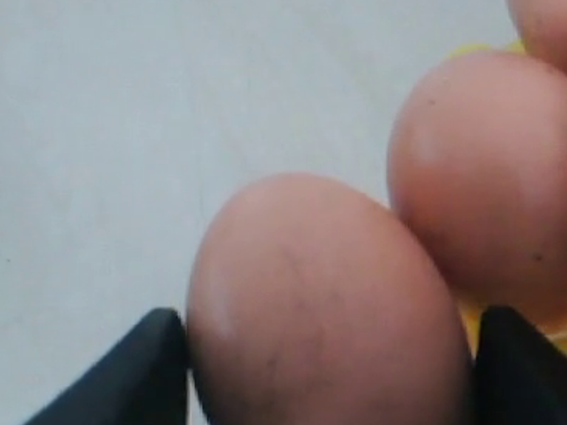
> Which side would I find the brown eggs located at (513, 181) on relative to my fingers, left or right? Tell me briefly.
Right, judging by the image.
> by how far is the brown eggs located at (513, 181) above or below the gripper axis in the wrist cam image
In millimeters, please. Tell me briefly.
Should be 26 millimetres up.
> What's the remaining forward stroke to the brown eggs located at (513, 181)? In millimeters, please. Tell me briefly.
Roughly 10 millimetres ahead of the tips.
